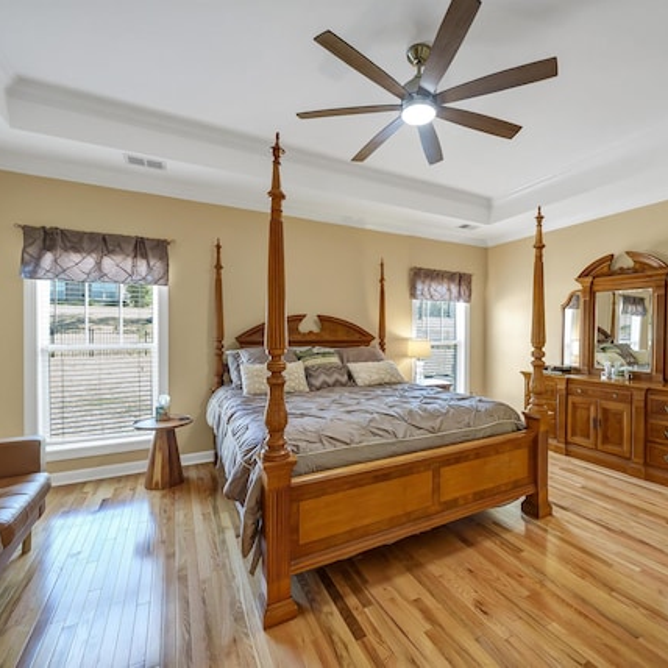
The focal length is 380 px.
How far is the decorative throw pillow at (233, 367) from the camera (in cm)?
360.0
